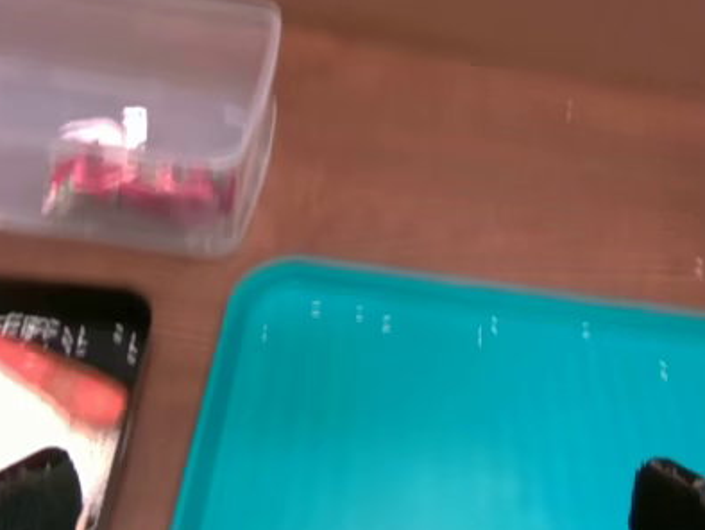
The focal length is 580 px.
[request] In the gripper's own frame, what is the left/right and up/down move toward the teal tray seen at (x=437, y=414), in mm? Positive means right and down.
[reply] (53, 180)
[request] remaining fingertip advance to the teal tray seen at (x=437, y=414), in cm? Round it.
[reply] 24
